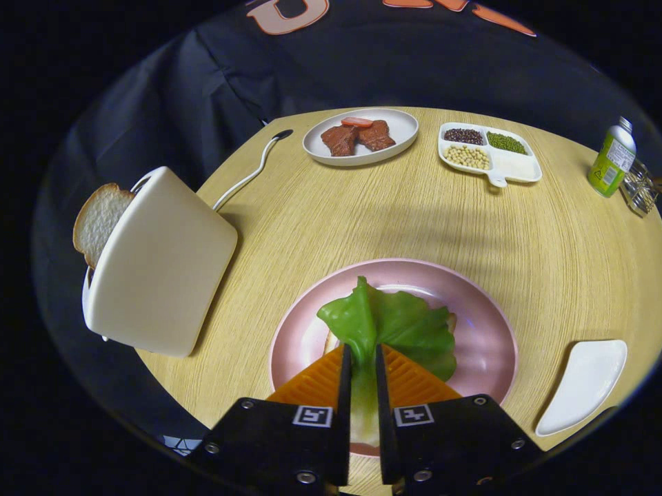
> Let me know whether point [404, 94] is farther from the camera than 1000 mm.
no
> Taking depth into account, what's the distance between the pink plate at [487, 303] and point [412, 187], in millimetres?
194 mm
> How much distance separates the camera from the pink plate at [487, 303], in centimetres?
14.5 cm
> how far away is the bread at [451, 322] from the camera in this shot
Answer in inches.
6.2 in
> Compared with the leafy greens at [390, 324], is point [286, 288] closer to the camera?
no
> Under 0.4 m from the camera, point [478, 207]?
yes
